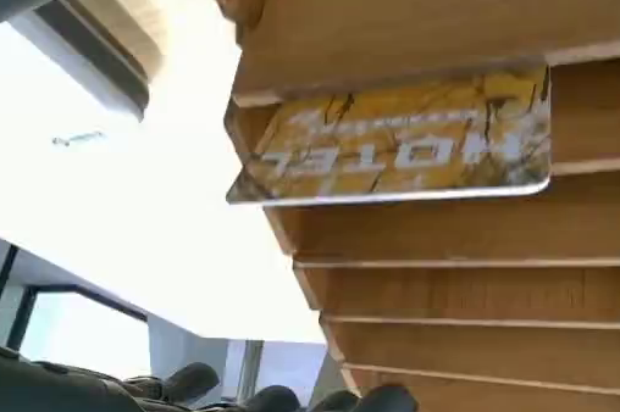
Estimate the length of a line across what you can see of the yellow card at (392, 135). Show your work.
Real size ≈ 5.5 cm
Opposite edges: (252, 143), (550, 128)
Size in the image = √((550 - 252)² + (143 - 128)²) = 298 px
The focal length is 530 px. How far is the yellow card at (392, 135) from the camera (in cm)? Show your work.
Distance = focal length · real size / size in the image = 530 · 5.5 / 298 = 9.8 cm
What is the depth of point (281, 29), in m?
0.128
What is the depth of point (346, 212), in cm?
16.1
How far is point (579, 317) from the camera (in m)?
0.142
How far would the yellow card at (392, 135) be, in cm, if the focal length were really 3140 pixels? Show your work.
Distance = focal length · real size / size in the image = 3140 · 5.5 / 298 = 58.0 cm
